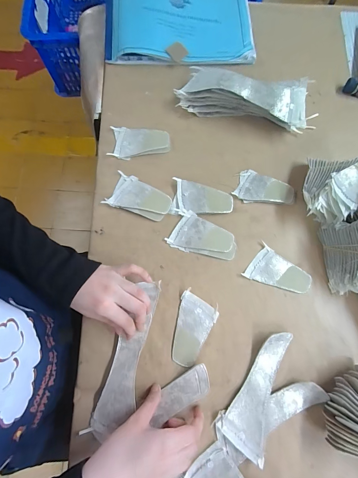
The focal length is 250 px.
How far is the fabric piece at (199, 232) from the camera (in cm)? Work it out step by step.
Edges: (177, 224), (229, 251)
True span ≈ 9.6 cm
Apparent span = √((229 - 177)² + (251 - 224)²) = 59 px
Distance = focal length × true span / apparent span = 250 × 9.6 / 59 = 40.7 cm
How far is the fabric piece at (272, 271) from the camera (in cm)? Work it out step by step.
Edges: (255, 256), (307, 292)
True span ≈ 10.0 cm
Apparent span = √((307 - 255)² + (292 - 256)²) = 63 px
Distance = focal length × true span / apparent span = 250 × 10.0 / 63 = 39.7 cm
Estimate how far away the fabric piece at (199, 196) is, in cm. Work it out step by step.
Edges: (175, 194), (233, 208)
True span ≈ 9.9 cm
Apparent span = √((233 - 175)² + (208 - 194)²) = 60 px
Distance = focal length × true span / apparent span = 250 × 9.9 / 60 = 41.2 cm
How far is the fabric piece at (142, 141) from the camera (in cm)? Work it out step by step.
Edges: (115, 143), (170, 146)
True span ≈ 9.9 cm
Apparent span = √((170 - 115)² + (146 - 143)²) = 55 px
Distance = focal length × true span / apparent span = 250 × 9.9 / 55 = 45.0 cm
